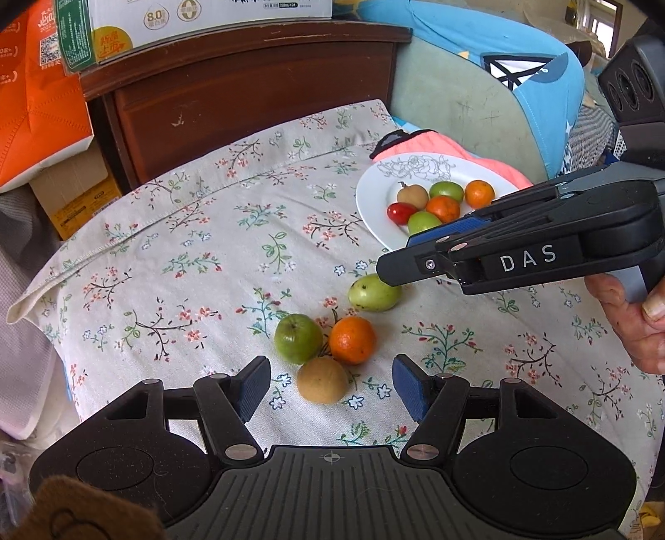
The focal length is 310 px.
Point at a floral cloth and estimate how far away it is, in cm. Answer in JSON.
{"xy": [199, 266], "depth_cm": 24.1}
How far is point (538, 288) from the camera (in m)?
0.24
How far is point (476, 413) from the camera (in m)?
0.09
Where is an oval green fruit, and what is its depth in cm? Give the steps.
Position in the image: (374, 294)
Opposite edges: (352, 284), (394, 306)
Apparent span = √((394 - 352)² + (306 - 284)²) = 47 px
Physical span ≈ 3.2 cm
Distance from the camera = focal length × physical span / apparent span = 310 × 3.2 / 47 = 21.1 cm
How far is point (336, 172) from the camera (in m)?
0.34
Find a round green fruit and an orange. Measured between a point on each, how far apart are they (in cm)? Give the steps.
Round green fruit: at (298, 339), depth ≈ 17.4 cm
Orange: at (352, 340), depth ≈ 18.0 cm
Gap across the image ≈ 3.1 cm
Depth gap = 18.0 - 17.4 = 0.6 cm
Distance = √(gap across the image² + depth gap²) = √(3.1² + 0.6²) = 3.2 cm
